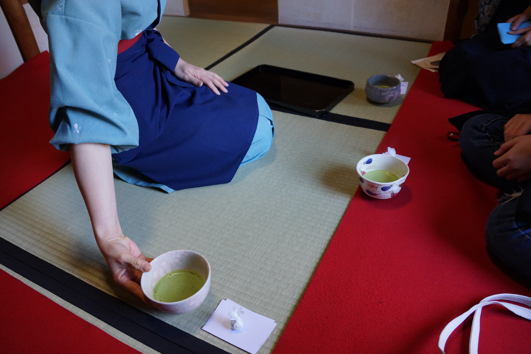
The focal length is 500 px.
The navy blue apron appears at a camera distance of 5ft.
